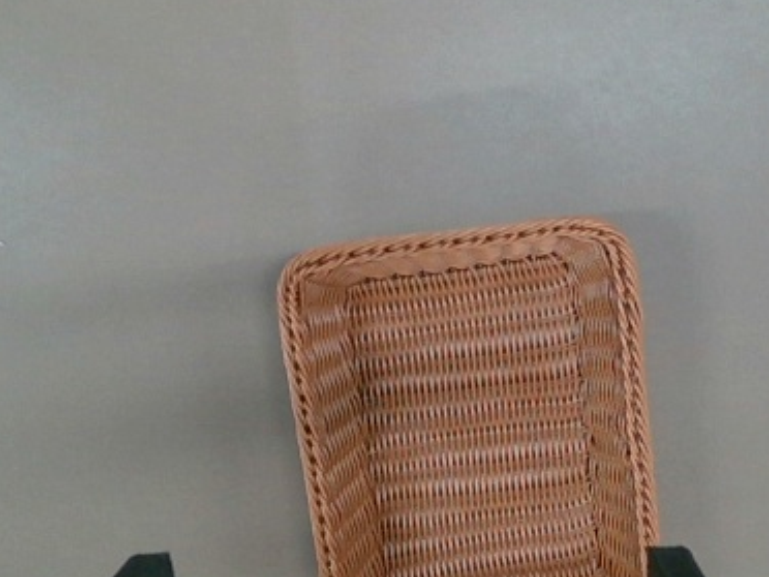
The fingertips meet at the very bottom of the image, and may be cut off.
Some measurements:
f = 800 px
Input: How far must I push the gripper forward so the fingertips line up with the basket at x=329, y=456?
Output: Close to 40.0 centimetres.
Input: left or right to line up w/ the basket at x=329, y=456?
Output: Left, as far as I can tell.
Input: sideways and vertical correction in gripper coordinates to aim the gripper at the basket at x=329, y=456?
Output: Shift 8.3 centimetres to the left and 11.9 centimetres down.
